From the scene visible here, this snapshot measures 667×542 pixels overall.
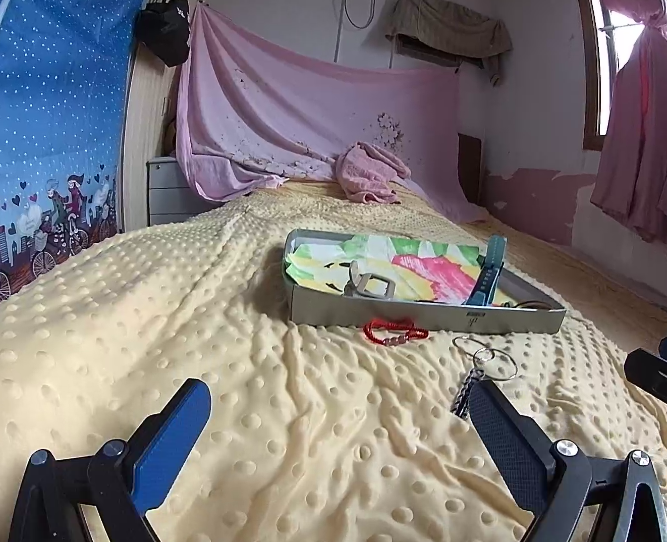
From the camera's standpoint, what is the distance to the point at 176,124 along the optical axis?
1.267 metres

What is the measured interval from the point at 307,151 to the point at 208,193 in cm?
52.1

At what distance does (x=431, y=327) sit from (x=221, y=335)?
19.2cm

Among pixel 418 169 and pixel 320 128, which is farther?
pixel 418 169

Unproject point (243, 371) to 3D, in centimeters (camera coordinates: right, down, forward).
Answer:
(-6.1, 6.6, 19.4)

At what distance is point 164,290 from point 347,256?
28.8cm

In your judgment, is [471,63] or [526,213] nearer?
[526,213]

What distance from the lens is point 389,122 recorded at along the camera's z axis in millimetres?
1682

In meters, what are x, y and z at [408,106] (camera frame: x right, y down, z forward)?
(0.448, -1.014, 1.672)

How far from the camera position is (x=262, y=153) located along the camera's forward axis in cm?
139.1

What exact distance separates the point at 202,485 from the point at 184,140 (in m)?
1.522

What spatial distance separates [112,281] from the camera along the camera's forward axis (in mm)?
235

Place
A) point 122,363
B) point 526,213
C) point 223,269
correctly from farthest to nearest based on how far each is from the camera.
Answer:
point 526,213, point 223,269, point 122,363

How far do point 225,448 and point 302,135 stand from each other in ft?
5.285

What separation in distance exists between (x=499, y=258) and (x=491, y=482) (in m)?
0.242

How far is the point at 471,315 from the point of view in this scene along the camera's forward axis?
0.941 feet

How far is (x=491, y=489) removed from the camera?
0.126 meters

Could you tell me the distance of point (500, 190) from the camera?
1.661m

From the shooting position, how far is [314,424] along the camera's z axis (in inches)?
6.54

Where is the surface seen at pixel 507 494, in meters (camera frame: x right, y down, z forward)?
(0.098, 0.124, 0.120)

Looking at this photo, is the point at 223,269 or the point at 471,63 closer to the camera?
the point at 223,269

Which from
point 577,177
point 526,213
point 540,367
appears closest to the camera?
point 540,367

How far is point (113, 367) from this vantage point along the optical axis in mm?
144
